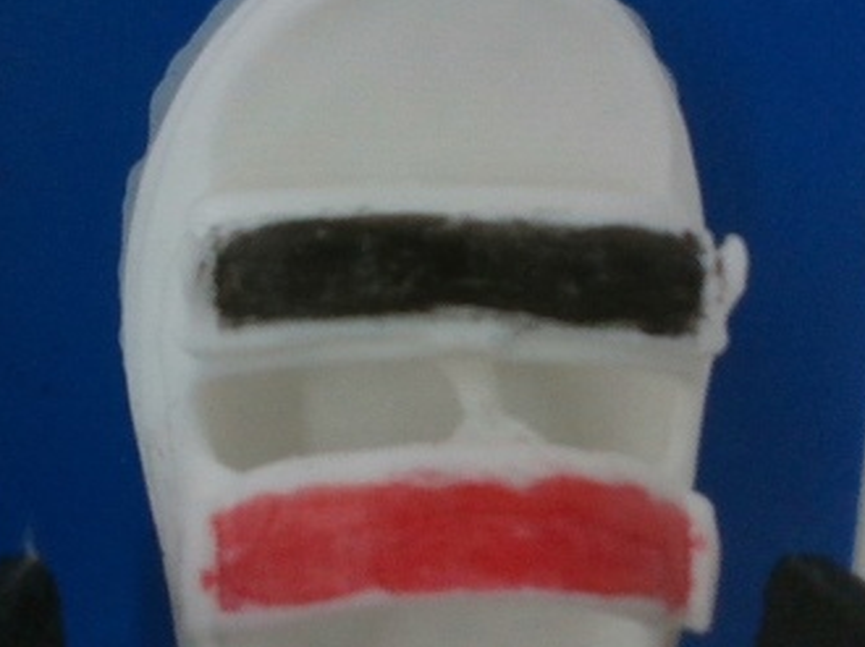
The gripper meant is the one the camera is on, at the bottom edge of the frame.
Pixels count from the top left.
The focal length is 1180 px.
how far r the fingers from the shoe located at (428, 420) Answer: About 1.0 inches.
